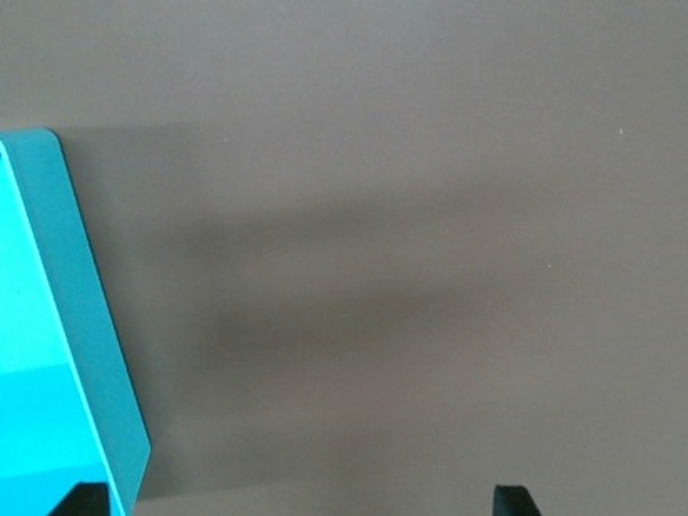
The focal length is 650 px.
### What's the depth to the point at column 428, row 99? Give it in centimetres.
The point at column 428, row 99 sits about 49.9 centimetres away.

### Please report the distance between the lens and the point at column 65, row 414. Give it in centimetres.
Estimated at 57.7 centimetres.

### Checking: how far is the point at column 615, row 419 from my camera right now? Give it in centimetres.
Roughly 59.1 centimetres.

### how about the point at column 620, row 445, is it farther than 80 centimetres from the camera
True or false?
false

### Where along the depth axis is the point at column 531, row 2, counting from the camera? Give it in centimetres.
Looks like 47.8 centimetres.

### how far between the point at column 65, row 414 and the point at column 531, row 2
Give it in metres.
I get 0.519 metres.

